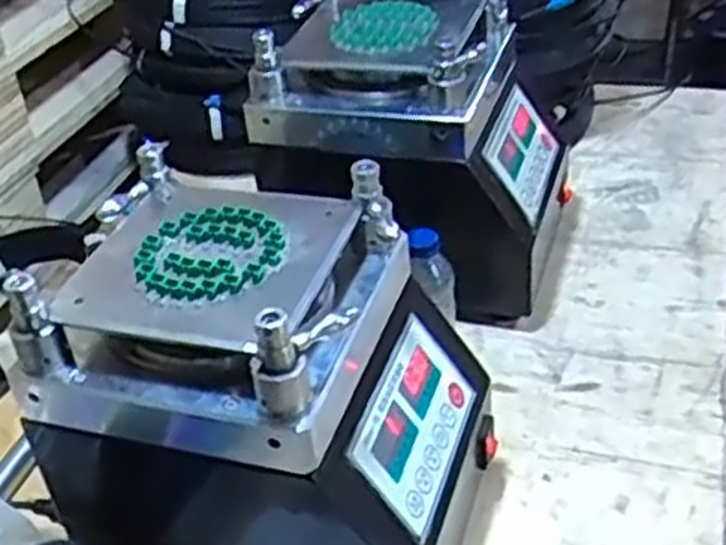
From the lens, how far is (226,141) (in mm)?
1224

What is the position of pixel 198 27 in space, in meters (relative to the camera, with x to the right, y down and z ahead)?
(-0.211, -0.314, 1.217)

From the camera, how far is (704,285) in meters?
1.025

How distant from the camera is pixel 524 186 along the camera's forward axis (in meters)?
0.969

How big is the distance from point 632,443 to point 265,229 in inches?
15.86

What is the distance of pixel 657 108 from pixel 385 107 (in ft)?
2.003

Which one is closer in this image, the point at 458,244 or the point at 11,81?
the point at 458,244

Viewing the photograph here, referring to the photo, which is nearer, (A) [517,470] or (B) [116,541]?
(B) [116,541]

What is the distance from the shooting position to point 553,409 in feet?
2.925

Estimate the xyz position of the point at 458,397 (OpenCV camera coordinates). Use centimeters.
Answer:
(7.3, 9.6, 73.7)

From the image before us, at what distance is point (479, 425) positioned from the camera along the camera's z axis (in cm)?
79.1

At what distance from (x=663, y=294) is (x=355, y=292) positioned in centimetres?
48.3

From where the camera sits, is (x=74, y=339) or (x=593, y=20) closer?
(x=74, y=339)

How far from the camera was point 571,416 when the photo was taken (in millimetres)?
881

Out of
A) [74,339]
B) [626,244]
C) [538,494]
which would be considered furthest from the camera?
[626,244]

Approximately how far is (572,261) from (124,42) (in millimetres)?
675

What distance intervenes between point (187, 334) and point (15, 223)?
26.81 inches

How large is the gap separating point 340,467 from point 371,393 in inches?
2.44

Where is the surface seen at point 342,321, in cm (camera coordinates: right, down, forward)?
(-1.3, 3.0, 58.3)

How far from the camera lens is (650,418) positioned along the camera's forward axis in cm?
87.9

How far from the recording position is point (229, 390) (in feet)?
2.005

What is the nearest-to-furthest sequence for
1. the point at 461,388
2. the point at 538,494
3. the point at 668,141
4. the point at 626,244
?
the point at 461,388 < the point at 538,494 < the point at 626,244 < the point at 668,141

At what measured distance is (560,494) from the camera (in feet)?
2.670
